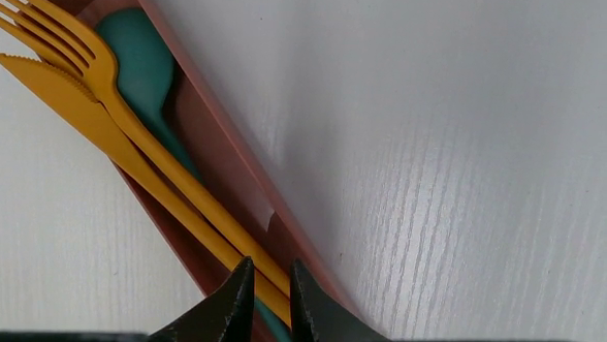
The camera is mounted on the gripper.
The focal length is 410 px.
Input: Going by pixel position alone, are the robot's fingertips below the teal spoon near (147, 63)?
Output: yes
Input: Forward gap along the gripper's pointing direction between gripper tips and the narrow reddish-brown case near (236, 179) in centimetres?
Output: 4.1 cm
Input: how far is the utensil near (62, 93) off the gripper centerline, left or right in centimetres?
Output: 7.8 cm left
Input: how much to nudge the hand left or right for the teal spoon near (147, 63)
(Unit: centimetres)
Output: 4.7 cm left
